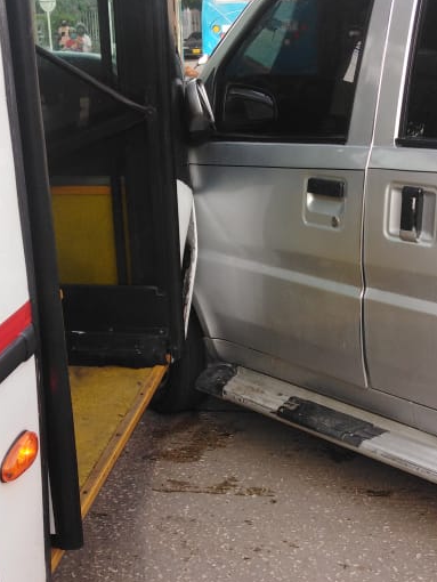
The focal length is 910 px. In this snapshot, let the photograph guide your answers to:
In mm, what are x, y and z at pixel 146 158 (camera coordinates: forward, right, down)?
(3564, -277, -514)

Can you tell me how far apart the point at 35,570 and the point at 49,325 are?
592 millimetres

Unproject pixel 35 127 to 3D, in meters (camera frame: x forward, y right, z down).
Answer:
(2.12, -0.42, -0.37)

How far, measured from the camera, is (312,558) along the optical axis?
10.5ft

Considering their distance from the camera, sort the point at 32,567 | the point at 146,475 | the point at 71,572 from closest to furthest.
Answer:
the point at 32,567 < the point at 71,572 < the point at 146,475

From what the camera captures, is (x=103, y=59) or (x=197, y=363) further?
(x=197, y=363)

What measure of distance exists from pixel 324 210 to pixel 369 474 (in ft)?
3.82

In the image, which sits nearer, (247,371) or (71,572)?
(71,572)

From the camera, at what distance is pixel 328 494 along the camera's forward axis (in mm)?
3634

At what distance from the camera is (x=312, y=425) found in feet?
11.6

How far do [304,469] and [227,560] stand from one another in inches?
30.0

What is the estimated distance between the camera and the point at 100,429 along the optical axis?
10.5 feet

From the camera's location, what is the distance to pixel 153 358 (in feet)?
12.2

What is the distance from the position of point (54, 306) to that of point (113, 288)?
1449mm

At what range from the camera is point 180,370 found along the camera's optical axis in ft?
13.7

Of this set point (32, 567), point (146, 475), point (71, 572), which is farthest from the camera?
point (146, 475)

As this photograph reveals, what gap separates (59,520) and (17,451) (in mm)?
354

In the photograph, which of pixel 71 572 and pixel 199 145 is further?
pixel 199 145

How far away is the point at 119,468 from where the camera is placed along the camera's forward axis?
3935mm

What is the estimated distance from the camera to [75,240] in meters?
3.70

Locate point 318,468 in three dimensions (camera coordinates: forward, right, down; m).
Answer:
(3.86, 0.43, 0.76)

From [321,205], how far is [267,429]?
131cm

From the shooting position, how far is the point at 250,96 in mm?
3769
